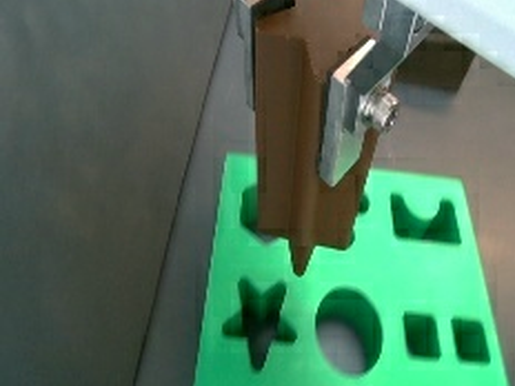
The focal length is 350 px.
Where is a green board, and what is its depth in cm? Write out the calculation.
Position in the image: (409, 285)
Opposite edges: (204, 314), (498, 346)
Apparent span = sqrt((498 - 204)^2 + (346 - 314)^2) = 296 px
Physical span: about 22.8 cm
Depth = focal length * physical span / apparent span = 350 * 22.8 / 296 = 27.0 cm
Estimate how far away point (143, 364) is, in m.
0.294
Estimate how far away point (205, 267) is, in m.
0.336
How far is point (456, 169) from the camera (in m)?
0.409
